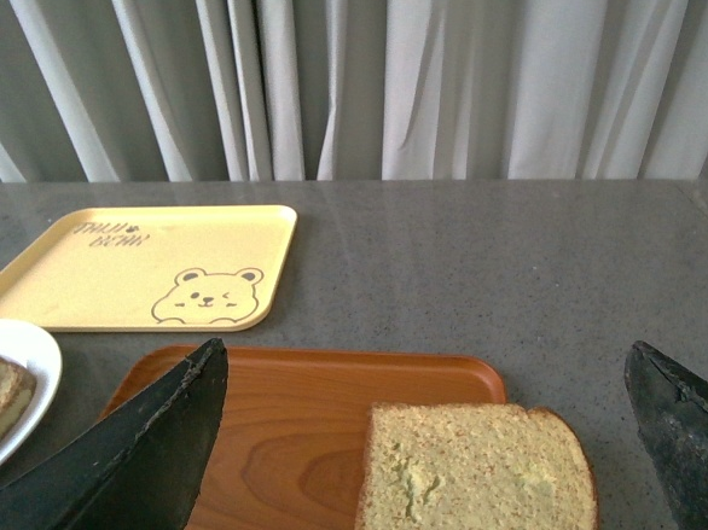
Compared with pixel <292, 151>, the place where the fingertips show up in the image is lower.
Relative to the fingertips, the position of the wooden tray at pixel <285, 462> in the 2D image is lower.
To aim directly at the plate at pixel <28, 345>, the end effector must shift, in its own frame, down.
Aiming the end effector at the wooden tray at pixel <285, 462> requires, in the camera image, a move down.
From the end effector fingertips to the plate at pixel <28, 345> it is 420 mm.
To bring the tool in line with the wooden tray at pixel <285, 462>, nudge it left.
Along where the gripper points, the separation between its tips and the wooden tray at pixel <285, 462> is 138 mm.
